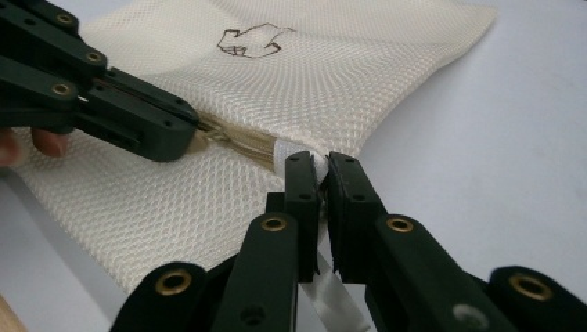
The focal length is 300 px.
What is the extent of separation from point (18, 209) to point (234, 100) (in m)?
0.13

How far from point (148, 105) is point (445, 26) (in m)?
0.27

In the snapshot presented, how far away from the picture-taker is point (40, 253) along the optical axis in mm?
148

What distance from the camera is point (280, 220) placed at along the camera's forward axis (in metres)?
0.07

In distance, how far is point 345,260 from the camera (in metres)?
0.08

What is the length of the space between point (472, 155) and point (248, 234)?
169mm

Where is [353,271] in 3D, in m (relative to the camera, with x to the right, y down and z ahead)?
(0.016, 0.028, 0.079)

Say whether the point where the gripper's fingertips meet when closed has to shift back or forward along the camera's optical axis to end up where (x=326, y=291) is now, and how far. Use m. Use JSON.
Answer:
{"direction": "back", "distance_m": 0.032}

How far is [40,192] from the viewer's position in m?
0.14

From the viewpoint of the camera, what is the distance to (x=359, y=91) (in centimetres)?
17.0

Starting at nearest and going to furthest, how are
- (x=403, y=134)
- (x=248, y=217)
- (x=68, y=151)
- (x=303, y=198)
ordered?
(x=303, y=198)
(x=248, y=217)
(x=68, y=151)
(x=403, y=134)

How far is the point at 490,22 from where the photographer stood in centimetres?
27.6

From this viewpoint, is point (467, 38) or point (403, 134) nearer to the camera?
point (403, 134)

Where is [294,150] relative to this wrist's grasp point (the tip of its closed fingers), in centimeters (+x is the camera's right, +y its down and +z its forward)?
(-0.8, -1.3, 0.4)

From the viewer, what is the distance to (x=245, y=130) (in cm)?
13.5

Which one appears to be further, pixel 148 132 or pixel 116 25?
pixel 116 25

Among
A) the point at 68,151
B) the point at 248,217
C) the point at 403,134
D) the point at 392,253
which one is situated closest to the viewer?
the point at 392,253

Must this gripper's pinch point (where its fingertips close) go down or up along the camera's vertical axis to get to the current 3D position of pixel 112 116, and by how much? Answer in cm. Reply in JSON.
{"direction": "up", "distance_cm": 2.6}

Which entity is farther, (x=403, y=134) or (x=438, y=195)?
(x=403, y=134)

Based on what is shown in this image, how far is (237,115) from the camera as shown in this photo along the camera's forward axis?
13.9 cm

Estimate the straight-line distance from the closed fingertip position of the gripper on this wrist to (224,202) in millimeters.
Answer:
36

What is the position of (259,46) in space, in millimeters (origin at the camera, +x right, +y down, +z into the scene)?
(-28, -99, 248)

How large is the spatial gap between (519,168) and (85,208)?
23.1cm

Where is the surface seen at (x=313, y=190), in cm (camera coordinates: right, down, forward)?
(0.6, 0.7, 8.2)

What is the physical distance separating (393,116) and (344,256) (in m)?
0.15

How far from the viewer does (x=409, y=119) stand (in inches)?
7.97

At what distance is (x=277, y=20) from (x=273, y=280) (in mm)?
273
